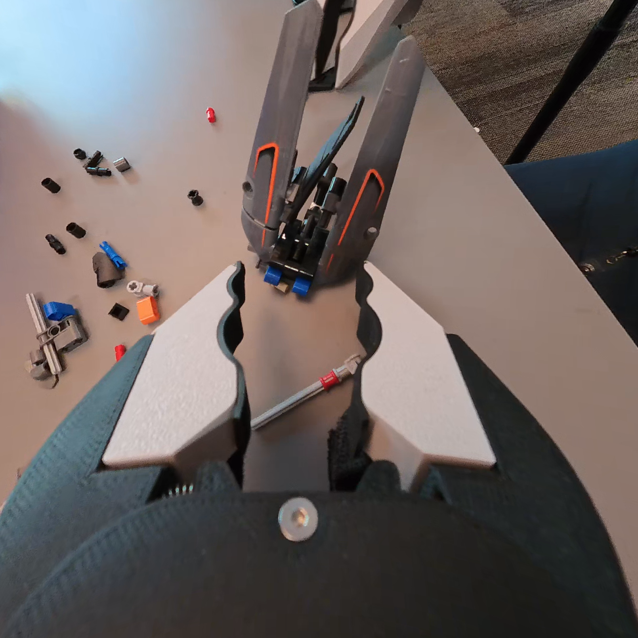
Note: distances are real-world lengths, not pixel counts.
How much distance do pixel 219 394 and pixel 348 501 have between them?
3.6 centimetres

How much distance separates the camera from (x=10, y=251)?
0.642 ft

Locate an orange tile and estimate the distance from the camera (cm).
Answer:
[148, 310], 17.1 cm

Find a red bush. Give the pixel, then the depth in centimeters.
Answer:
(329, 381), 15.7 centimeters

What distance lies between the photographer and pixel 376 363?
83 millimetres

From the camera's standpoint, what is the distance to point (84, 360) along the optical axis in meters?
0.173

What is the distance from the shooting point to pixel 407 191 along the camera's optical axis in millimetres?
194

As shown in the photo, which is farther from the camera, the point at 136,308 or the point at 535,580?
the point at 136,308

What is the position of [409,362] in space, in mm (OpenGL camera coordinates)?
(23, -11, -85)

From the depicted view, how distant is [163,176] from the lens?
0.208 meters

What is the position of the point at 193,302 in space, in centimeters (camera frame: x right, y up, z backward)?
(-4.2, 0.6, -10.3)

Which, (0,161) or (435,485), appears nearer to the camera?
(435,485)

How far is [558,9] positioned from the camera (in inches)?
50.05

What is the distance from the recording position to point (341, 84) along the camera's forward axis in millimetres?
215

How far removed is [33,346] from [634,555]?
299 mm

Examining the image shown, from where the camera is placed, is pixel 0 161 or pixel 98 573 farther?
pixel 0 161

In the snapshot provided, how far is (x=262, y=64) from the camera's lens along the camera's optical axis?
0.234m

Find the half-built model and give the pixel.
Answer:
[316,205]

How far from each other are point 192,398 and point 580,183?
0.377 m

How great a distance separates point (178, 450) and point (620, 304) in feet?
1.049
